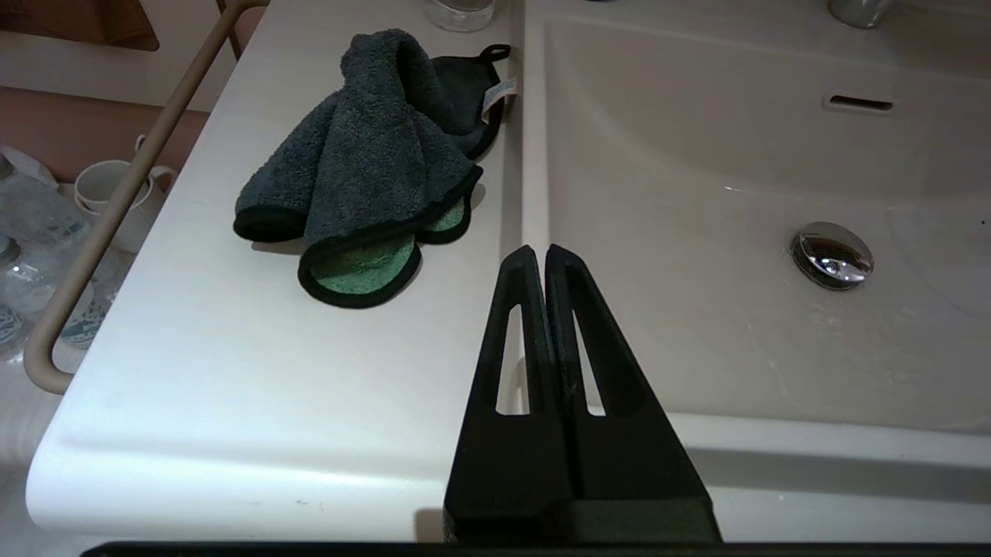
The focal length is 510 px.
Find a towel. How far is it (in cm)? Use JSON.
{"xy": [371, 155], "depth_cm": 29.6}
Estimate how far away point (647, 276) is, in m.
0.40
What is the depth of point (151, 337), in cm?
28.5
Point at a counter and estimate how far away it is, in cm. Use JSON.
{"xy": [231, 372], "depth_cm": 27.9}
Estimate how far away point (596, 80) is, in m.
0.45
